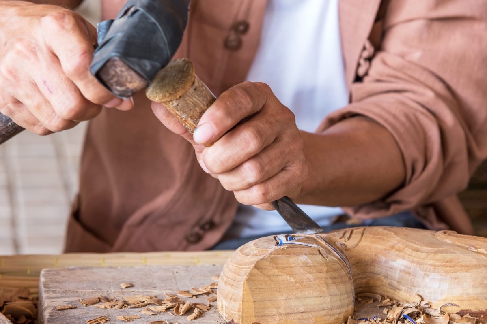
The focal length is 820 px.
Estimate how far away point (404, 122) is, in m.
0.68
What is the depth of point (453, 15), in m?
0.69
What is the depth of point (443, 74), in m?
0.70
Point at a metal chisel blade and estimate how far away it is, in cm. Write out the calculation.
Position in the image: (296, 217)
Edge pixels: (275, 200), (316, 233)
Apparent span = √((316 - 275)² + (233 - 200)²) = 53 px
True span ≈ 3.5 cm
Distance from the camera = focal length · true span / apparent span = 820 · 3.5 / 53 = 54.2 cm
